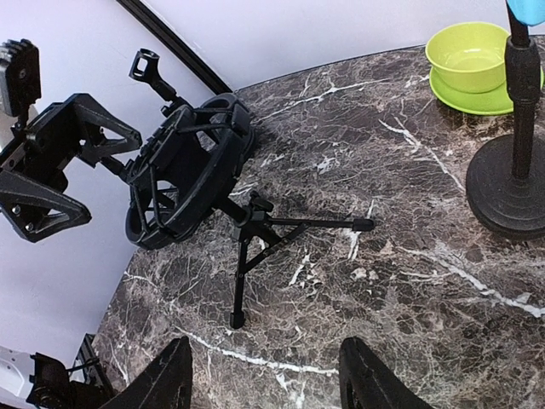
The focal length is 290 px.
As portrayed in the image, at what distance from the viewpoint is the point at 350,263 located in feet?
0.911

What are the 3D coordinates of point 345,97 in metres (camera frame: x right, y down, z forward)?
(0.126, -0.167, 0.422)

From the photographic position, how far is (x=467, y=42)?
0.271 m

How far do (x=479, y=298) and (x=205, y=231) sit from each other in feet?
1.268

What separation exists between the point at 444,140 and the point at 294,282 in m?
0.230

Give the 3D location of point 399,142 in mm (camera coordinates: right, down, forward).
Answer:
(159, -74, 314)

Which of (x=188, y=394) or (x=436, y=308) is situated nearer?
(x=188, y=394)

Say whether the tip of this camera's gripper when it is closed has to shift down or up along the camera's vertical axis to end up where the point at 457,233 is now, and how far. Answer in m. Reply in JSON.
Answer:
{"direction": "up", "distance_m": 0.027}

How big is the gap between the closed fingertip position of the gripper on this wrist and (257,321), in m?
0.228

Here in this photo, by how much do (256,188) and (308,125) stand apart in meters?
0.127

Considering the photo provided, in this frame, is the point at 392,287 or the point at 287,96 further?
the point at 287,96

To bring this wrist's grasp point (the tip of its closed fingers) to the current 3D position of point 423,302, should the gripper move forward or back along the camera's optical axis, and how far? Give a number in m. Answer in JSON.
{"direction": "forward", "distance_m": 0.119}

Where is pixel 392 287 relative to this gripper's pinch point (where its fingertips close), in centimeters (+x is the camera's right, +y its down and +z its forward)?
(11.4, 2.2, 14.5)

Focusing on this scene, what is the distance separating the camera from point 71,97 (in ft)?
0.709

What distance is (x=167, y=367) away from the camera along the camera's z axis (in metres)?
0.071

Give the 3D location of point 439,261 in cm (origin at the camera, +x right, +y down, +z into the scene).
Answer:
(15.3, 4.9, 22.1)

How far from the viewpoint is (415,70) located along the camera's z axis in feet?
1.166

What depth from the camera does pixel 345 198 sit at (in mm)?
325

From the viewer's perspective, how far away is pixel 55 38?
0.455m

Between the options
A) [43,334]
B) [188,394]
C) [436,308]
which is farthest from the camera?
[43,334]

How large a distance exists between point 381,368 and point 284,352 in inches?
8.85

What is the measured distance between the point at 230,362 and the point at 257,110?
18.11 inches

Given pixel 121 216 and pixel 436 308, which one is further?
pixel 121 216

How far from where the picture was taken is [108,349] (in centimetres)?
46.4

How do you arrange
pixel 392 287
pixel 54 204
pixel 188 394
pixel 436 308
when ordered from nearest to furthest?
pixel 188 394 → pixel 54 204 → pixel 436 308 → pixel 392 287

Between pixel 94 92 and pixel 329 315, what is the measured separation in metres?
0.634

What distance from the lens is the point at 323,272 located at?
0.293m
